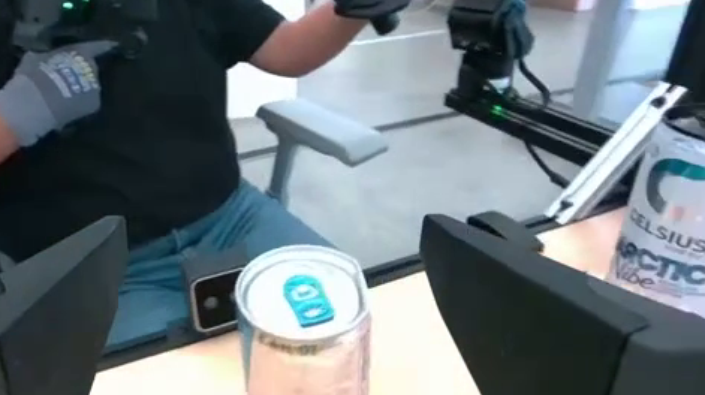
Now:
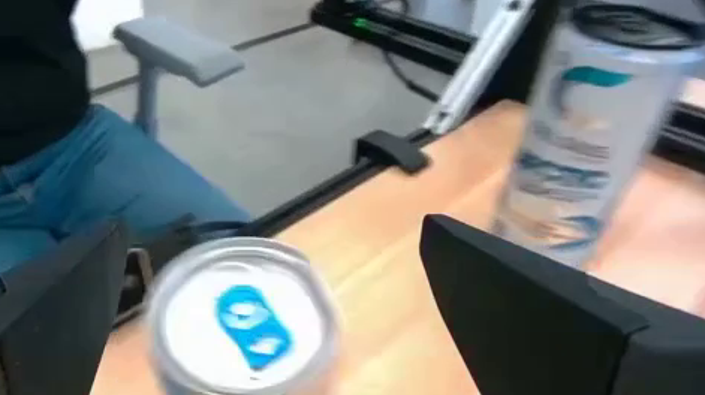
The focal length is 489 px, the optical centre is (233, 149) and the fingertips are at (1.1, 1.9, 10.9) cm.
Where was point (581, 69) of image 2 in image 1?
[671, 162]
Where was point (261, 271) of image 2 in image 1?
[322, 270]
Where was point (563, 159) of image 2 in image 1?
[659, 249]
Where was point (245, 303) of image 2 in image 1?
[305, 286]
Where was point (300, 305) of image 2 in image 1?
[345, 297]
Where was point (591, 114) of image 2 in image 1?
[688, 207]
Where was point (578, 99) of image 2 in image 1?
[670, 190]
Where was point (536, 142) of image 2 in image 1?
[634, 231]
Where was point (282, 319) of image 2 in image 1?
[329, 300]
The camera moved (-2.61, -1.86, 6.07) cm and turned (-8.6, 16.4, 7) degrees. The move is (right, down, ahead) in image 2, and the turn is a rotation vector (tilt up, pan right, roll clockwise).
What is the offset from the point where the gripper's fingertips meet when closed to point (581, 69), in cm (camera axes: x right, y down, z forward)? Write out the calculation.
Same point in image 1: (671, 162)
Lens distortion: small
With the camera's turn undone = (671, 162) rotated by (8.6, -16.4, -7) degrees = (464, 55)
Parallax in x = 464 - 581 = -117 px
Pixels from centre = 464 - 233 = 231 px
Depth = (focal length · move right - pixels from centre · move ahead) / parallax = (489 · (-2.61) - 231 · 6.07) / (-117) = (-1276.29 - 1402.17) / (-117) = -2678.46 / (-117) = 22.9 cm
Right of the camera ≈ 16.5 cm
Down from the camera ≈ -3.8 cm
Offset = (right, down, depth) - fingertips = (16.5, -3.8, 22.9) - (1.1, 1.9, 10.9) = (15.4, -5.7, 12.0) cm
Is that point where the fingertips would close? no
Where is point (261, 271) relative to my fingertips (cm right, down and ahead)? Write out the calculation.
Same point in image 1: (322, 270)
Lens distortion: small
With the camera's turn undone = (322, 270) rotated by (8.6, -16.4, -7) degrees = (190, 190)
Parallax in y = 190 - 271 = -81 px
Pixels from centre = 190 - 149 = 41 px
Depth = (focal length · move down - pixels from centre · move ahead) / parallax = (489 · (-1.86) - 41 · 6.07) / (-81) = (-909.54 - 248.87) / (-81) = -1158.41 / (-81) = 14.3 cm
Right of the camera = (x - centre x) · depth / focal length = (261 - 233) · 14.3 / 489 = 0.8 cm
Down from the camera = (y - centre y) · depth / focal length = (271 - 149) · 14.3 / 489 = 3.6 cm
Offset = (right, down, depth) - fingertips = (0.8, 3.6, 14.3) - (1.1, 1.9, 10.9) = (-0.3, 1.7, 3.4) cm
Is that point where the fingertips would close? no
